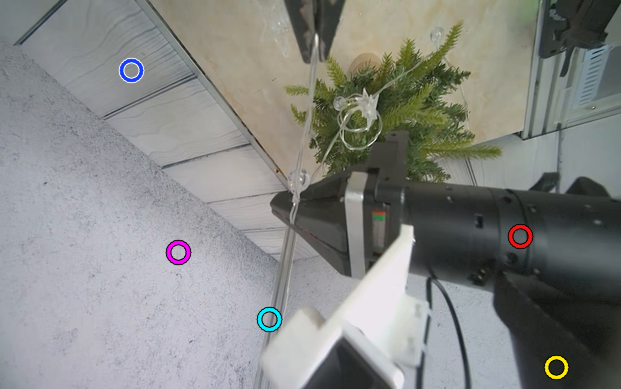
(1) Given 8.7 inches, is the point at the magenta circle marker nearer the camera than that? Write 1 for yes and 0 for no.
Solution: 0
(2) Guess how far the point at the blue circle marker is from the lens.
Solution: 17.5 inches.
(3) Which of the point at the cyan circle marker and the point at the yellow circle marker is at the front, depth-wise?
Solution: The point at the yellow circle marker.
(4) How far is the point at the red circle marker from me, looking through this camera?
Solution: 4.0 inches.
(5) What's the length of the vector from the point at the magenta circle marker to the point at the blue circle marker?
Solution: 14.3 inches.
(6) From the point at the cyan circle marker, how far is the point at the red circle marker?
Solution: 24.7 inches.
